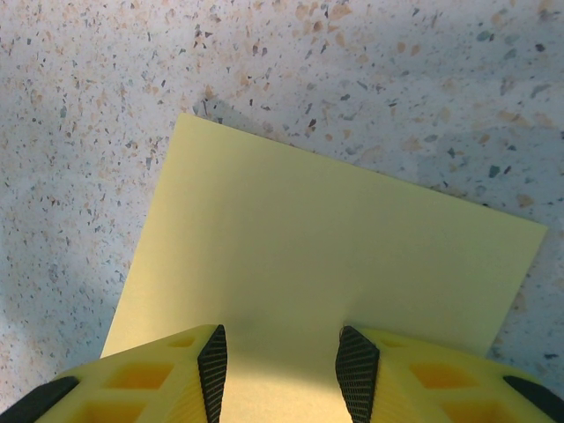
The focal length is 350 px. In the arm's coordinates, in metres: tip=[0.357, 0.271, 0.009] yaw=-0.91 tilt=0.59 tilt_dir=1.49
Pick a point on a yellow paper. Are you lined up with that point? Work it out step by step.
Yellow paper: at (278, 242)
Going straight down, the gripper lands at: (291, 340)
Gap right in the image ≈ -0.003 m
Gap up in the image ≈ 0.027 m
Image right, in the arm's axes = (cos(yaw), sin(yaw)) = (cos(-0.91), sin(-0.91)) = (0.614, -0.790)
Image up, in the arm's axes = (-sin(yaw), cos(yaw)) = (0.790, 0.614)
Move = gap right · image right + gap up · image up = -0.003 · (0.614, -0.790) + 0.027 · (0.790, 0.614) = (0.019, 0.019) m
Target = tip + move = (0.357, 0.271) + (0.019, 0.019) = (0.376, 0.290) m
Distance to move = √(0.019² + 0.019²) = 0.027 m
Lined up (within 0.02 m)? 0.027 ≥ 0.02, so no
